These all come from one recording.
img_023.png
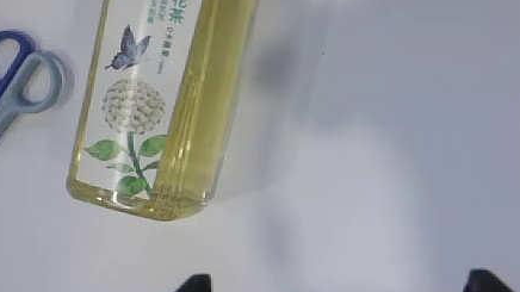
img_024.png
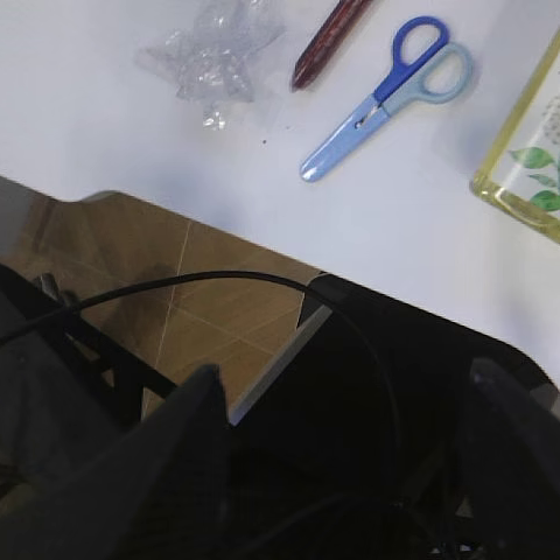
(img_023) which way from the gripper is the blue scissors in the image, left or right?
left
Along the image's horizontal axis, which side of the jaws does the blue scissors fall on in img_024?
right
